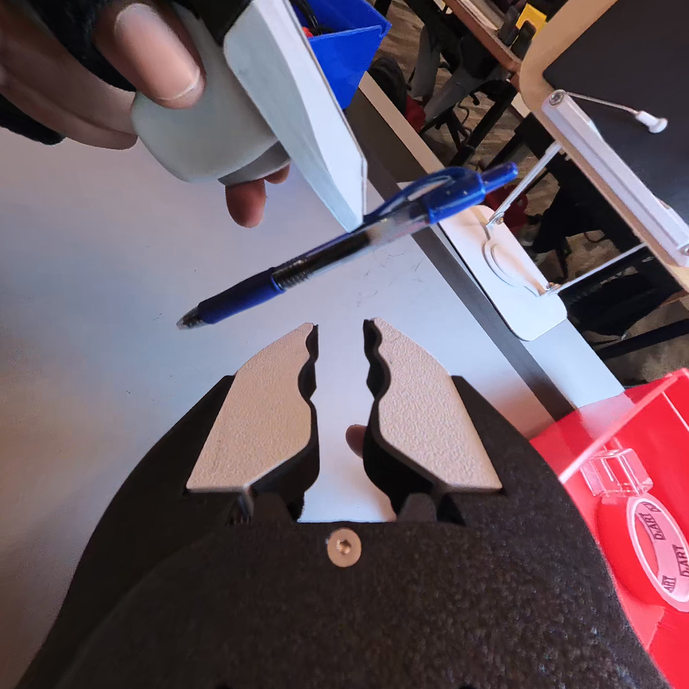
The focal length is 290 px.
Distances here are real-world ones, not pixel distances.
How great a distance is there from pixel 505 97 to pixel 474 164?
102.9 centimetres

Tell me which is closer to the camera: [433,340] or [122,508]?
[122,508]

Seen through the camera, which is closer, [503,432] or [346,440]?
[503,432]

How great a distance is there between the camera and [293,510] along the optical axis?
18.6 cm

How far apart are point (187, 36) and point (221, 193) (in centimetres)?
22.4

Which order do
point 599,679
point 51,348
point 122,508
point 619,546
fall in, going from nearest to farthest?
point 599,679 < point 122,508 < point 51,348 < point 619,546

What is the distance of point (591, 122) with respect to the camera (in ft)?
0.907

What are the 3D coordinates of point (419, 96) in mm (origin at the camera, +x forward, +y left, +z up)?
(2049, -533, 1756)

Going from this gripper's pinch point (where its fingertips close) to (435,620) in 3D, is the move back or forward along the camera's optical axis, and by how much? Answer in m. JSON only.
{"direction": "back", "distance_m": 0.102}

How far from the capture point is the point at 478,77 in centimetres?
133.5

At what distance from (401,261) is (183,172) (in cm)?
27.9

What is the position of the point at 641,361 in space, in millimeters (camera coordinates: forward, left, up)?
(2163, -2222, -128)

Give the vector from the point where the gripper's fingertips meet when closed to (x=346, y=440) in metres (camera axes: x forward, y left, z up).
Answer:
(0.075, -0.002, -0.081)

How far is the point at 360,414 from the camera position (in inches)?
9.28

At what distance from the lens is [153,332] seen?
197mm

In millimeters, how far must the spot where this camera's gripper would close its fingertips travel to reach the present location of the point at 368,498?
138

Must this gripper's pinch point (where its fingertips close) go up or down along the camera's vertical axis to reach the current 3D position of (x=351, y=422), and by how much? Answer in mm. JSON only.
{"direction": "down", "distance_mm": 70}

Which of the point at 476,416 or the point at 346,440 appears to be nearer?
the point at 476,416

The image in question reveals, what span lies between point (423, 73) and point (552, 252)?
5.112 feet

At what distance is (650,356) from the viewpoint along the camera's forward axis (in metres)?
2.270

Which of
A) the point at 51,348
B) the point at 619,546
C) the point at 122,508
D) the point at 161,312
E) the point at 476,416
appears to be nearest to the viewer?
the point at 122,508

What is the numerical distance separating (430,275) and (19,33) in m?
0.333

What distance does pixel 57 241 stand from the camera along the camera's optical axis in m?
0.196

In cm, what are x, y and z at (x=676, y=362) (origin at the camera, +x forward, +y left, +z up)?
(243.8, -280.1, -15.3)

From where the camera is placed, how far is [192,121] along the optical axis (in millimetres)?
84

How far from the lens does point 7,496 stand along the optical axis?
5.47 inches

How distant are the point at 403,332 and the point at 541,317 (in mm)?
251
